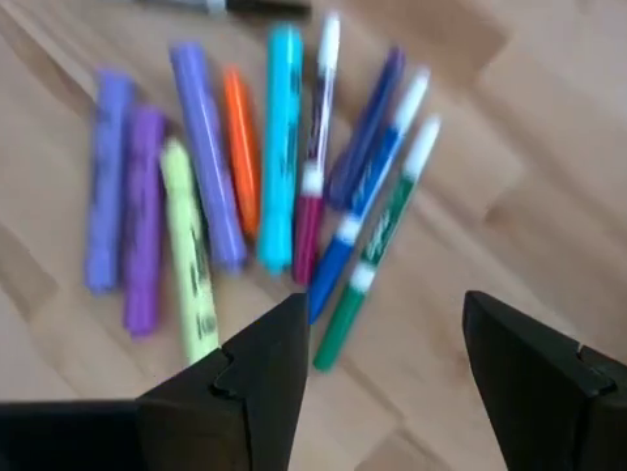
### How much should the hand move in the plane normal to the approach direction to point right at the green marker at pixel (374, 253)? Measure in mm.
right 1 and down 27

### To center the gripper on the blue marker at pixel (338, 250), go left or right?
left

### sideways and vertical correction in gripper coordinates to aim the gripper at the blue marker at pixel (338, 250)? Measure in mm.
left 17 and down 26

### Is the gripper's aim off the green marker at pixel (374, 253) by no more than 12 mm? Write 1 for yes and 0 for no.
0

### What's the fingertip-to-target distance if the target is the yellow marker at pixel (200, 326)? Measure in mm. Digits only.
141

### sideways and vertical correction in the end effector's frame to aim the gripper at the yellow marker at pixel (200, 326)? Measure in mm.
left 88 and down 63

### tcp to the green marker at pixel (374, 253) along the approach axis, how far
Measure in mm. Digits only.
101

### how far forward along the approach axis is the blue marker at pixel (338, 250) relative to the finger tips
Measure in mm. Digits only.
101

